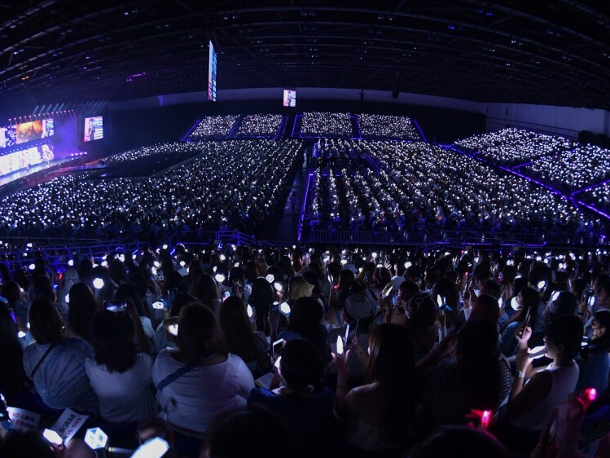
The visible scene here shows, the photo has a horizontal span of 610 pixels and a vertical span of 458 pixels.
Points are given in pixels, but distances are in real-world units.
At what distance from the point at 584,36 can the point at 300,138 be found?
4818cm

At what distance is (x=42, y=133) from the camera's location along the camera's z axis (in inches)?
1765

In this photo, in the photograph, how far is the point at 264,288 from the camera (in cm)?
599

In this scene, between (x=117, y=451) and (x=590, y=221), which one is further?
(x=590, y=221)

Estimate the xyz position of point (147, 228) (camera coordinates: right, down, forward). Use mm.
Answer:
(-6087, -7, 19919)

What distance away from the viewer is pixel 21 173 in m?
41.9

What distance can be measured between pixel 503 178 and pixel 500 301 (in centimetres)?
2988

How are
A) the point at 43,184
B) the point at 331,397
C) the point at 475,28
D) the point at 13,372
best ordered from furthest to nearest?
the point at 43,184 > the point at 475,28 > the point at 13,372 > the point at 331,397

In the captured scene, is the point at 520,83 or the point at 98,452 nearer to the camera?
the point at 98,452

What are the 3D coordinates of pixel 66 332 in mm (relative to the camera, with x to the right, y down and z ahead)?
(-1987, 861, 4277)

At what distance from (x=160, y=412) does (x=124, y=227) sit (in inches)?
724

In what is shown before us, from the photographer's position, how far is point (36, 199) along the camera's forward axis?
28166 millimetres

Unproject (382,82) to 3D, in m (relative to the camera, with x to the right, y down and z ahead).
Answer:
(6.86, -12.90, 45.12)

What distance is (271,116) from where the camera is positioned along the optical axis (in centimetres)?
6749

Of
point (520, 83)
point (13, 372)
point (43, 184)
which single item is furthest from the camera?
point (43, 184)

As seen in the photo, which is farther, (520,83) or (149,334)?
(520,83)

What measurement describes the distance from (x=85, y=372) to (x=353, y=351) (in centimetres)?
191

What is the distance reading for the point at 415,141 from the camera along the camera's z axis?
197 ft

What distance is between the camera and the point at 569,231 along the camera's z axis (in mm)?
21303

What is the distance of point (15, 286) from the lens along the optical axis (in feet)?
20.1

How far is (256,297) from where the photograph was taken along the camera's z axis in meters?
6.06

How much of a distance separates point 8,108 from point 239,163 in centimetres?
1658

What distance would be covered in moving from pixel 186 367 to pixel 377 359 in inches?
43.9
